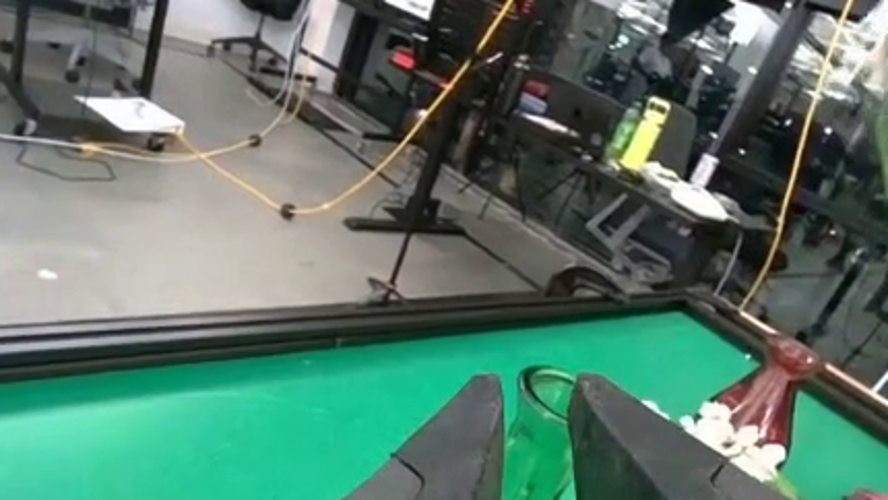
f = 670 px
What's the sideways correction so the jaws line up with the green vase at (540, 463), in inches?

Right 0.6 inches

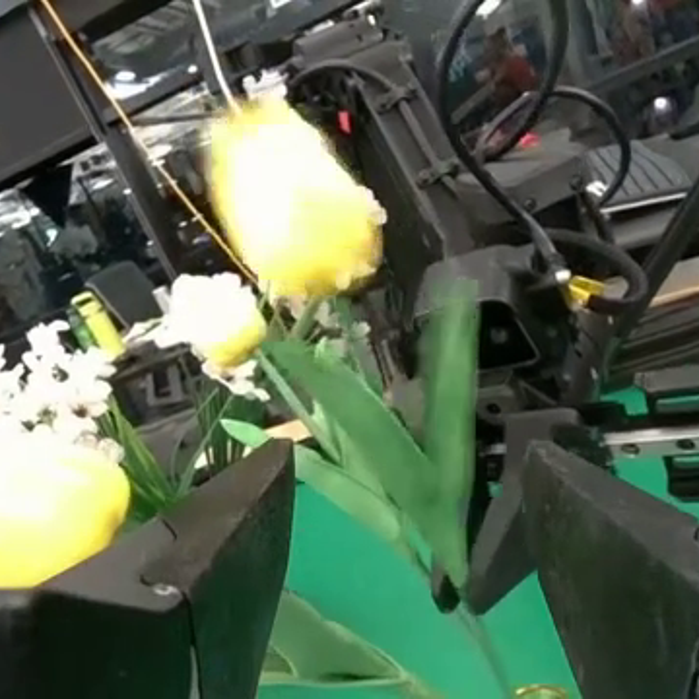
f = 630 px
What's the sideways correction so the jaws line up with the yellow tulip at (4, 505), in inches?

Left 3.2 inches

